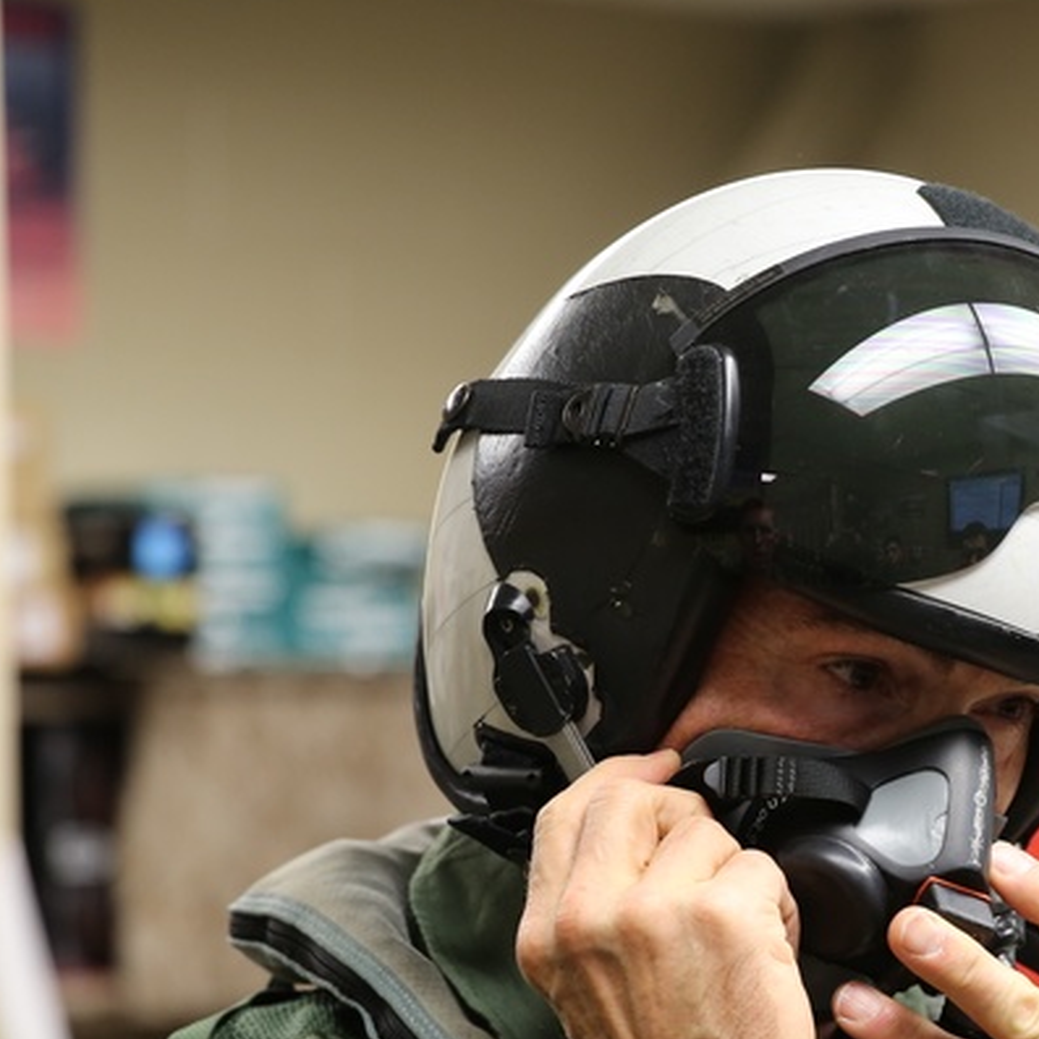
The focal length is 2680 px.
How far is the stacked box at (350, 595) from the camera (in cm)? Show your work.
Edge pixels: (358, 520), (358, 671)
Real span ≈ 32.6 cm
Span in pixels = 671 - 520 = 151 px
Distance from the camera = focal length · real span / span in pixels = 2680 · 32.6 / 151 = 578.6 cm
